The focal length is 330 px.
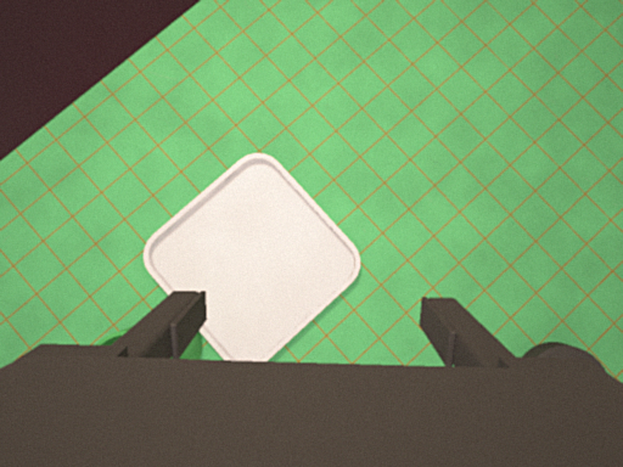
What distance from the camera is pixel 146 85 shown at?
374 mm

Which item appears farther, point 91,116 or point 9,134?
point 9,134

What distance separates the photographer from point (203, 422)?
4.3 centimetres

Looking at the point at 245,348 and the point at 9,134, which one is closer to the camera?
the point at 245,348

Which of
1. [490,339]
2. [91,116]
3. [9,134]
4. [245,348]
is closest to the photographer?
[490,339]

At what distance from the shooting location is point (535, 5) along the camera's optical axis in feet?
1.277

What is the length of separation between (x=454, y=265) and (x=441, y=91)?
19.8 cm

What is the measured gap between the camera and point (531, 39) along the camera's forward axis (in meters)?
0.385

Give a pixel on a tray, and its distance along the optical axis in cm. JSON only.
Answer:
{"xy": [253, 258], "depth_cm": 35.5}

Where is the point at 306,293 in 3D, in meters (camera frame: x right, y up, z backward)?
(-0.006, -0.064, -0.352)

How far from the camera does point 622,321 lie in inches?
14.06

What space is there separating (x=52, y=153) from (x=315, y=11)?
1.103 feet

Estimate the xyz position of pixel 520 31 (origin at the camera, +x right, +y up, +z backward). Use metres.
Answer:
(0.243, 0.236, -0.386)

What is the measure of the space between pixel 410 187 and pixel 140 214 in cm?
29.7

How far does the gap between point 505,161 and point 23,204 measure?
532 mm

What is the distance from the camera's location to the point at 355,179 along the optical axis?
0.367m

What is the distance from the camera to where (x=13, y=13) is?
0.473 m

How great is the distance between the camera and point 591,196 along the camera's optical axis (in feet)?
1.212
